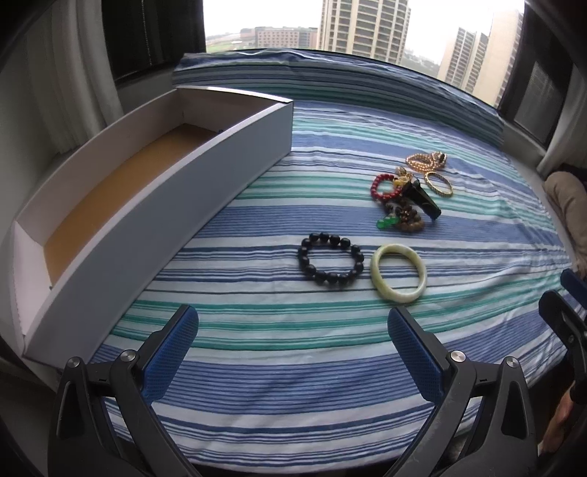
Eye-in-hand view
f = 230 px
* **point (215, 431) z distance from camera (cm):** 15.2
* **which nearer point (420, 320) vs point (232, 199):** point (420, 320)
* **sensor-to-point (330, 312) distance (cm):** 23.2
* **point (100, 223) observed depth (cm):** 27.7
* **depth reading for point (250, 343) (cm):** 20.9
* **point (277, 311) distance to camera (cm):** 22.9
